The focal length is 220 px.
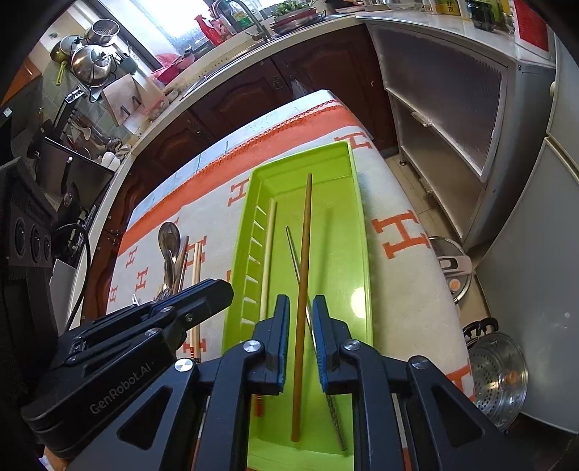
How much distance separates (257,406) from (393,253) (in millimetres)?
189

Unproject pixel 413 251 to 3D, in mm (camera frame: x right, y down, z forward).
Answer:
(101, 4, 178)

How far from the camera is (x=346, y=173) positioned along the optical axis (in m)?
0.239

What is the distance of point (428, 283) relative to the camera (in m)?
0.161

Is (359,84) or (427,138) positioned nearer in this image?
(427,138)

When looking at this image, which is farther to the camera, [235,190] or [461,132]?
[461,132]

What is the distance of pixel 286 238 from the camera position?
0.786 feet

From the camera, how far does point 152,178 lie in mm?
850

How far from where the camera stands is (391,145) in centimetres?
96.9

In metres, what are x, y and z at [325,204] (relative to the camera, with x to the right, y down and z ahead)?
(0.029, -0.048, 0.239)

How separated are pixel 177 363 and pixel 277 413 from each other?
0.484ft

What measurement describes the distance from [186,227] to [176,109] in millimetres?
664

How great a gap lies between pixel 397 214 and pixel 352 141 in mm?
133

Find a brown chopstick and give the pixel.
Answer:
(303,275)

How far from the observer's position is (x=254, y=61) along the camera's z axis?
0.572m

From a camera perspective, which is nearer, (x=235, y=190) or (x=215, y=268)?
(x=215, y=268)

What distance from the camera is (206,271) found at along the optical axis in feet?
0.908

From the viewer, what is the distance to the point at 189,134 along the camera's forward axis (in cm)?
75.6
